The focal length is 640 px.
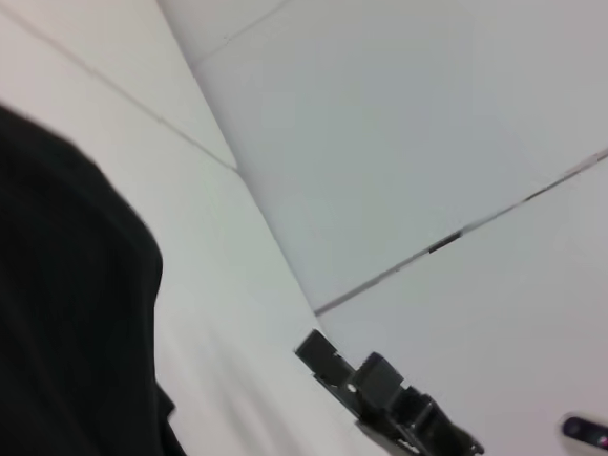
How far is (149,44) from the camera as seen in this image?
2.311 feet

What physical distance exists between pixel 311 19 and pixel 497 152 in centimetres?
28.0

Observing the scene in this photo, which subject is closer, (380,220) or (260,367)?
(260,367)

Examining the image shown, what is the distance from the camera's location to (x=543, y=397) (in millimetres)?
664

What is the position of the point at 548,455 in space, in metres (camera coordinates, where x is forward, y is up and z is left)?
(0.655, -0.229, -0.245)

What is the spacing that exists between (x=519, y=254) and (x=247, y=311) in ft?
1.066

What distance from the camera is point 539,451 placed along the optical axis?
0.659 m

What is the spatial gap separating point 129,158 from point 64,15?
13.6 cm

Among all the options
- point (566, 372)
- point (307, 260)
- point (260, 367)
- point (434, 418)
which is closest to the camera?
point (434, 418)

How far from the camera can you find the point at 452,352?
694 mm

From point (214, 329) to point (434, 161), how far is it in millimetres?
387

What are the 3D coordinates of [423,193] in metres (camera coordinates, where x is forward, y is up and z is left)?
(0.724, 0.039, -0.135)

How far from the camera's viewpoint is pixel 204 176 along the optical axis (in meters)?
0.622

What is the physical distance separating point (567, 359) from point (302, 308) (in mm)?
274

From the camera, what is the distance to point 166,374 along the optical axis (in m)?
0.335

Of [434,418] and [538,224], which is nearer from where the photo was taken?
[434,418]

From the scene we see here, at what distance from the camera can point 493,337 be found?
683 mm

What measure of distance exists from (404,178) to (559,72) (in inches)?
7.72

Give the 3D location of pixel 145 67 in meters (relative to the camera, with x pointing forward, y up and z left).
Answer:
(0.636, 0.160, 0.158)

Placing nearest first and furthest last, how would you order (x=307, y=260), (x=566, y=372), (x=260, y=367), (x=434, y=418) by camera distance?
(x=434, y=418) < (x=260, y=367) < (x=566, y=372) < (x=307, y=260)

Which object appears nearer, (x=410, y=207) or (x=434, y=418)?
(x=434, y=418)

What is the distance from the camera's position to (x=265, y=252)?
68.4 centimetres

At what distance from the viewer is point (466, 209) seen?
2.325 ft
